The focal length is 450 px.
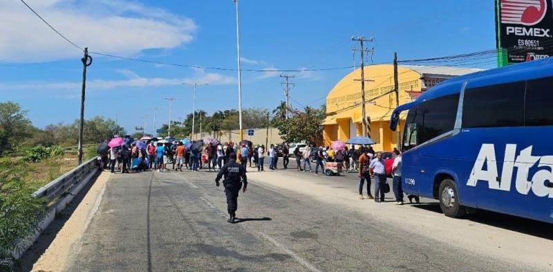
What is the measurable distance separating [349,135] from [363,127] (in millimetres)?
9871

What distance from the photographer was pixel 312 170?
93.8 feet

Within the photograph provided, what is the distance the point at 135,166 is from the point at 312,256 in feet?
65.8

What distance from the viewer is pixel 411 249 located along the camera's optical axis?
293 inches

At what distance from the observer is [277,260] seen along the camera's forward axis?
6.65m

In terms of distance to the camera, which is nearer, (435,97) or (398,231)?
(398,231)

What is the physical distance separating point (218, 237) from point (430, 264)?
3734 mm

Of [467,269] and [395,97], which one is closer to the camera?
[467,269]

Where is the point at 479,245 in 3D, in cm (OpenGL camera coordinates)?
(361, -194, -795)

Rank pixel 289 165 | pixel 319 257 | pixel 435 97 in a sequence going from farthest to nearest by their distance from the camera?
1. pixel 289 165
2. pixel 435 97
3. pixel 319 257

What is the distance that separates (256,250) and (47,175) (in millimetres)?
15645

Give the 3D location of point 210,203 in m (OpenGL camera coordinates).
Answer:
(-1.89, -1.92, -12.83)

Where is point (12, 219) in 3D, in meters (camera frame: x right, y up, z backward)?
(-3.07, -0.97, -5.20)

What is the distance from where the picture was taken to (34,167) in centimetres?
701

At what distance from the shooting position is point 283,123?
56.2 metres

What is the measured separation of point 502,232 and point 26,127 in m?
75.2

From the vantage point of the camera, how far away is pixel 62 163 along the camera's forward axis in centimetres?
3219

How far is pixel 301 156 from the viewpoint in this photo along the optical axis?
29.2m

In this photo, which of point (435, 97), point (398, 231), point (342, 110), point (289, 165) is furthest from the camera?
point (342, 110)

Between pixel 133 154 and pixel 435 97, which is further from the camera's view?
pixel 133 154

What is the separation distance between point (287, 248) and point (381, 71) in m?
34.7

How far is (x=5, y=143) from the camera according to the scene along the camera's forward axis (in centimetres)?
683

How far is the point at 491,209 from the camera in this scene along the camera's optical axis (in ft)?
31.6
